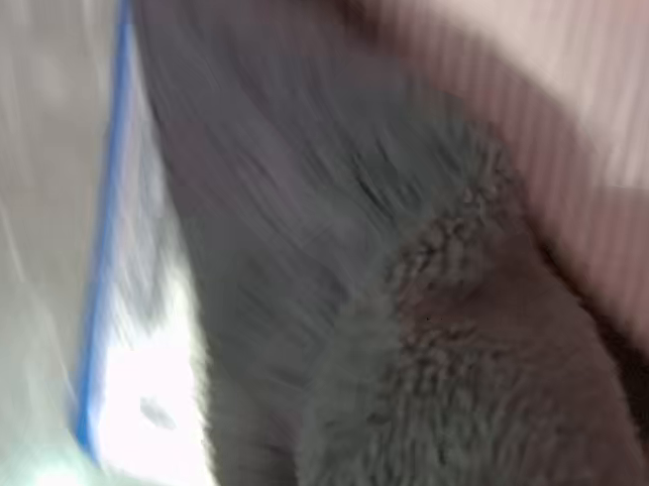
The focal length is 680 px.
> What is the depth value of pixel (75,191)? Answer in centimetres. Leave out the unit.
16.9
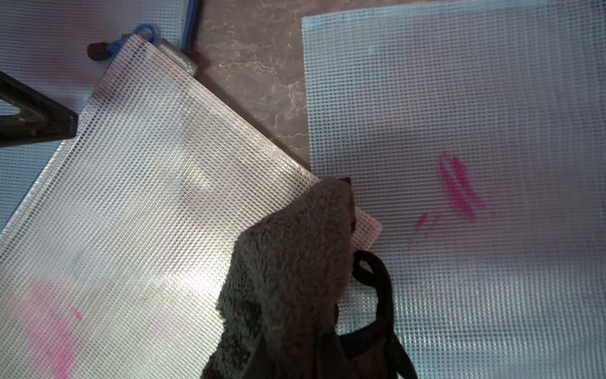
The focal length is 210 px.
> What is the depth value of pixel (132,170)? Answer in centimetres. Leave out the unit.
17.6
